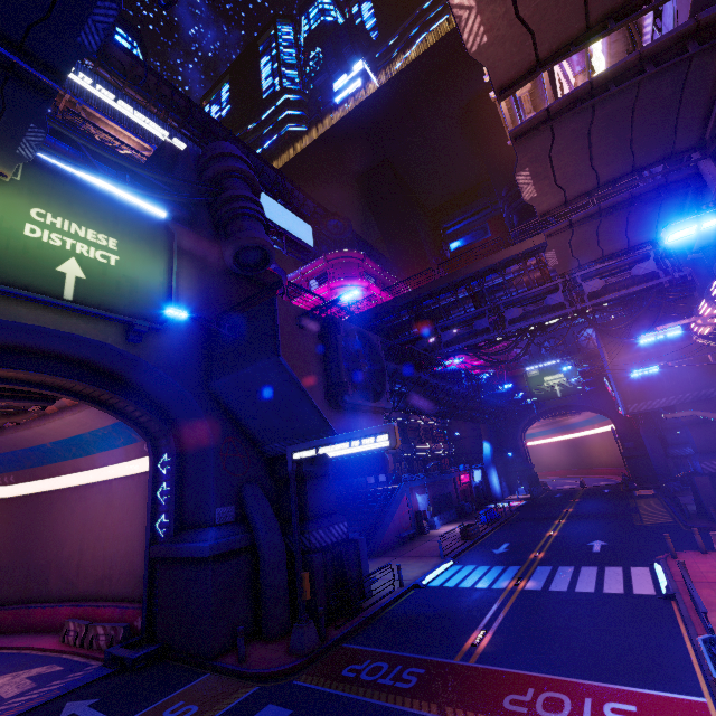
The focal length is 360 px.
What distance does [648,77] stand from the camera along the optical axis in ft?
24.7

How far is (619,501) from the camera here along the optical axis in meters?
36.2

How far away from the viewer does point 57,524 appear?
73.2 ft

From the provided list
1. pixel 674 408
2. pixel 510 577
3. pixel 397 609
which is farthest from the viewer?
pixel 674 408

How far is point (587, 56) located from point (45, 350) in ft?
70.5

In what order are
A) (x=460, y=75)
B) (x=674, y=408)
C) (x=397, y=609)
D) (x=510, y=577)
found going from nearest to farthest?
(x=397, y=609)
(x=510, y=577)
(x=674, y=408)
(x=460, y=75)

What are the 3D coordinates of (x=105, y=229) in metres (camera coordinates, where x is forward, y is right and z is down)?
(14.52, -10.23, -5.19)

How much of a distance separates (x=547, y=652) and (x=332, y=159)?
84.9 m

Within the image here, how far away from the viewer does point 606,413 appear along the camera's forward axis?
5166 cm

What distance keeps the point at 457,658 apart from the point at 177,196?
71.2ft

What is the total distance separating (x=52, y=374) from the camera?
14312 millimetres

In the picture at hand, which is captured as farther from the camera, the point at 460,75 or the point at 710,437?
the point at 460,75

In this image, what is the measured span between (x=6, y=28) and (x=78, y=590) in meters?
25.4

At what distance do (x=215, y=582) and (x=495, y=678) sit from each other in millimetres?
10365

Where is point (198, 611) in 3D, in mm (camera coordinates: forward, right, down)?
(14102, -6280, 9981)

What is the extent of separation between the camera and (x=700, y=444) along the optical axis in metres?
24.0

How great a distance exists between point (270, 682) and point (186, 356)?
12710 mm

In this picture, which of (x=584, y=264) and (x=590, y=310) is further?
(x=590, y=310)

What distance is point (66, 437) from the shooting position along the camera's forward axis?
843 inches

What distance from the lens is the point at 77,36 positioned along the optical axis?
26.1 feet

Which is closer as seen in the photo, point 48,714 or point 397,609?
point 48,714

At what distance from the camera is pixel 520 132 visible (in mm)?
8328

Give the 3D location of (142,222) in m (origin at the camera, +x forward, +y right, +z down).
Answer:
(15.98, -9.62, -6.07)
